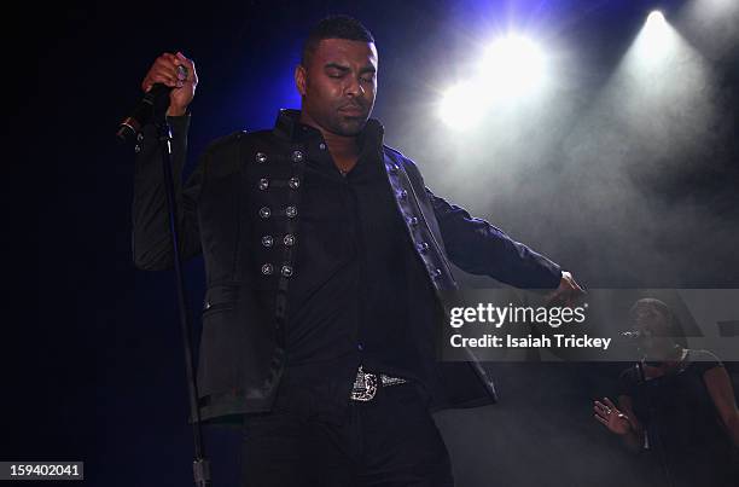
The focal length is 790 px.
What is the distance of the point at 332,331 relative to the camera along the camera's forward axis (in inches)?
79.7

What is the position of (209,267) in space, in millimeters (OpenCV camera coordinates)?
(-435, 66, 2143)

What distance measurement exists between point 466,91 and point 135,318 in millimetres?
2888

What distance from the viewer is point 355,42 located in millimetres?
2496

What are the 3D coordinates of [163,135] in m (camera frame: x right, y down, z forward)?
(-0.53, -0.28, 2.03)

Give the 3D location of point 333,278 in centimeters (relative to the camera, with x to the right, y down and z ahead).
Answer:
(-9, 9, 210)

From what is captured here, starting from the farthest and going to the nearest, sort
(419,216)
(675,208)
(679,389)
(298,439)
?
1. (675,208)
2. (679,389)
3. (419,216)
4. (298,439)

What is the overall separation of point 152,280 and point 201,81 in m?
1.37

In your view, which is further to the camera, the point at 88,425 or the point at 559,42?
the point at 559,42

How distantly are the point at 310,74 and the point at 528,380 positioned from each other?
3.95 metres

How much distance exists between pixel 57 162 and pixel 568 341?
3.59 metres

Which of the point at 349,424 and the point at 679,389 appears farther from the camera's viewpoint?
the point at 679,389

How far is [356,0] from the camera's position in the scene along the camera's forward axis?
5512 millimetres

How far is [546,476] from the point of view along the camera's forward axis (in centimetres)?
573

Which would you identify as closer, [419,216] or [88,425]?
[419,216]

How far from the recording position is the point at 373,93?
2451 millimetres

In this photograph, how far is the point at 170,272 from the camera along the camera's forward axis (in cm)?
518

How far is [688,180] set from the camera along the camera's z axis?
5770mm

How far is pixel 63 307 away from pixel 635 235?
4.00m

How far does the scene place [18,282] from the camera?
4832 mm

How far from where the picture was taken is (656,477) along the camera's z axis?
4.98m

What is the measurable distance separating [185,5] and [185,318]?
3.91 metres

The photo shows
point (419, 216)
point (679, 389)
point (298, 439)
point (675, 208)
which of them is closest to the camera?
point (298, 439)
